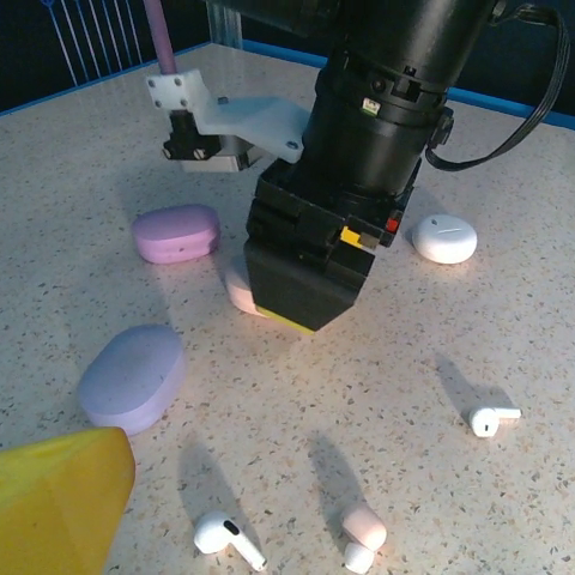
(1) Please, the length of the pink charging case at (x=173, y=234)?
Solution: 56 mm
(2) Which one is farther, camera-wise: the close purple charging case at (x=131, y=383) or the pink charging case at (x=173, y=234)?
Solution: the pink charging case
